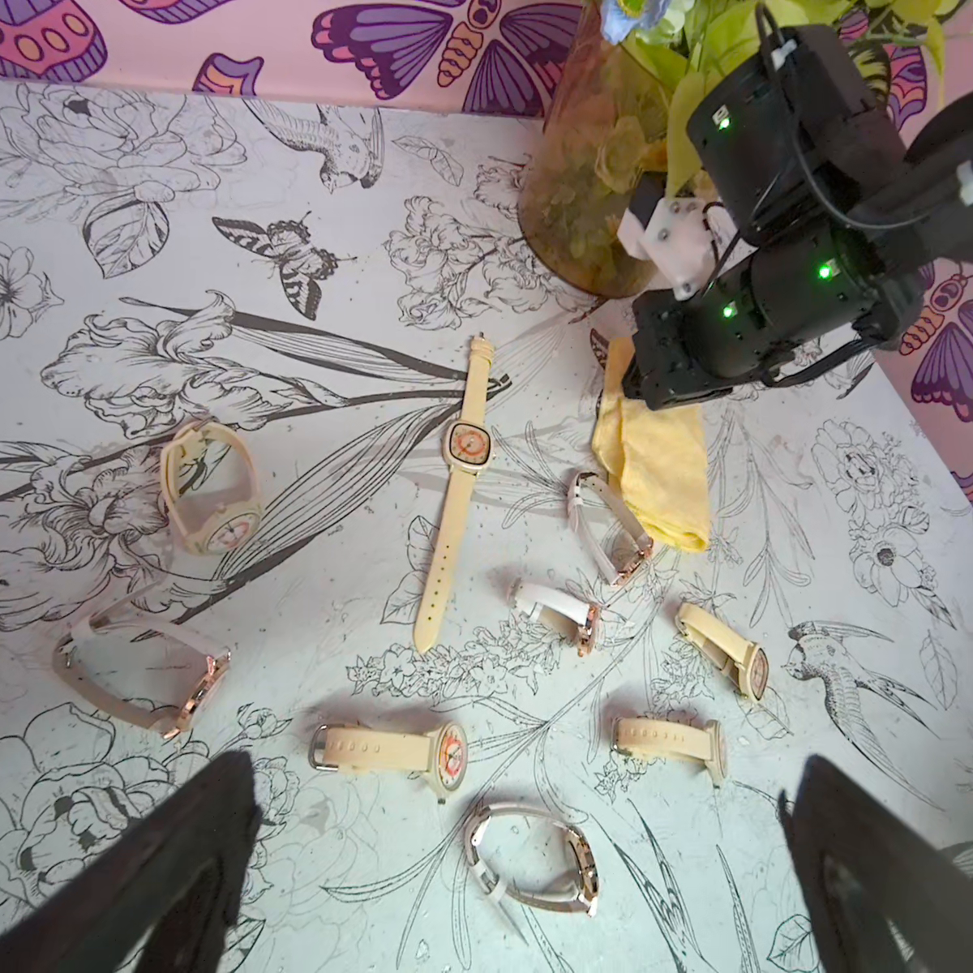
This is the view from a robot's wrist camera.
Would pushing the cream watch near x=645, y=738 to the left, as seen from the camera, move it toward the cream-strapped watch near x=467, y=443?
Yes
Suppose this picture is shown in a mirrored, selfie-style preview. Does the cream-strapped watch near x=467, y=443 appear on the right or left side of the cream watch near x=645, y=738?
Right
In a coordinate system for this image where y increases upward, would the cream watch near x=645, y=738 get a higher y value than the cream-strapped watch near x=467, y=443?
No
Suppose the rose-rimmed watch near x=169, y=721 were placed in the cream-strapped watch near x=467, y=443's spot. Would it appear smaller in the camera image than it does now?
Yes
